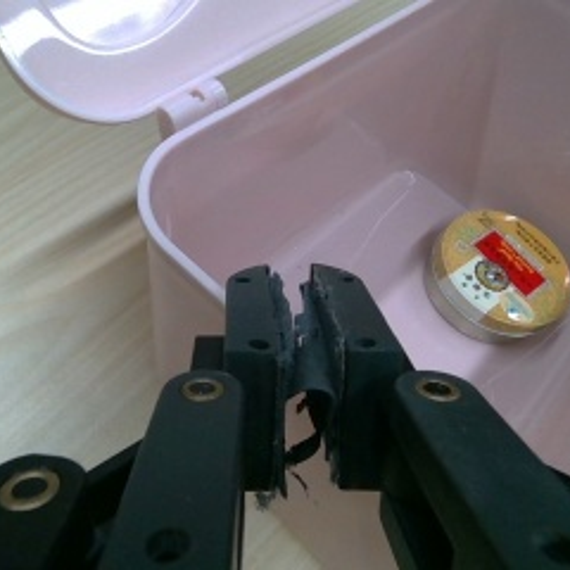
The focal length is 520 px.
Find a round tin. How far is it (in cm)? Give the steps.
Location: (497, 276)
Edge pixels: (447, 230), (544, 327)
Span in pixels = √((544 - 447)² + (327 - 230)²) = 137 px
Actual span ≈ 6.6 cm
Distance = focal length · actual span / span in pixels = 520 · 6.6 / 137 = 25.1 cm
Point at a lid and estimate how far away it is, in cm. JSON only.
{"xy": [105, 55], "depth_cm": 19.4}
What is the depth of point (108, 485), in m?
0.066
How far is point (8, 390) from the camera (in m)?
0.221
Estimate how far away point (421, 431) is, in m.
0.064
